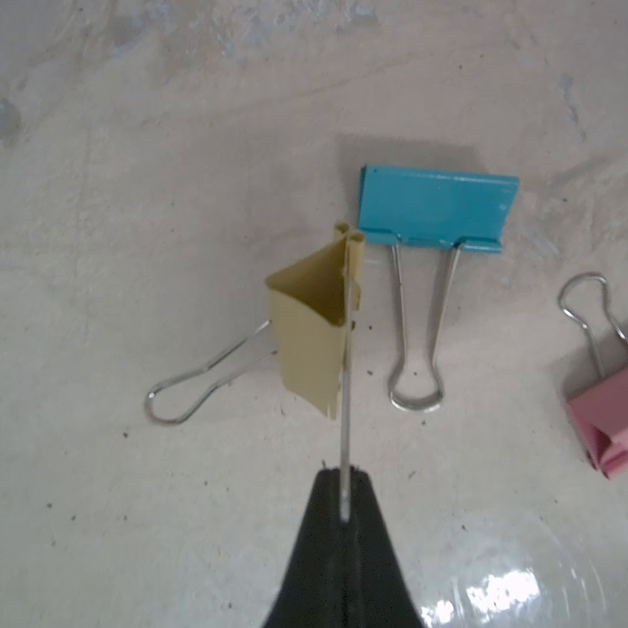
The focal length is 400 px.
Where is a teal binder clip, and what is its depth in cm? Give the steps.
Position in the image: (421, 209)
Edges: (420, 411), (441, 171)
Size in the image = √((441 − 420)² + (411 − 171)²) = 241 px
Physical size ≈ 7.9 cm
Depth = focal length × physical size / size in the image = 400 × 7.9 / 241 = 13.1 cm
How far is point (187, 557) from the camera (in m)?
0.138
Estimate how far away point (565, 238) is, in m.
0.150
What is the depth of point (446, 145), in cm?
15.1
